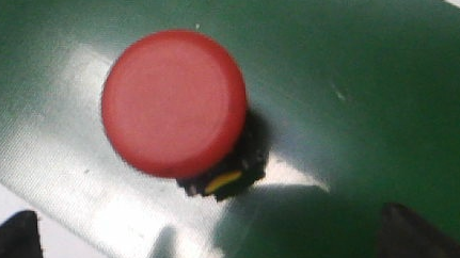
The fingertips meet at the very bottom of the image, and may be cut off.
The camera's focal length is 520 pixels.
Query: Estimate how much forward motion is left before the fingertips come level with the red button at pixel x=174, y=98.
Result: 0.7 in
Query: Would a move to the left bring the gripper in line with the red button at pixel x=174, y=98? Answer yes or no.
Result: Yes
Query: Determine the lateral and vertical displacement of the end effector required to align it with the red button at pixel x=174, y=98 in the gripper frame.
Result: Left by 0.4 in, up by 1.1 in
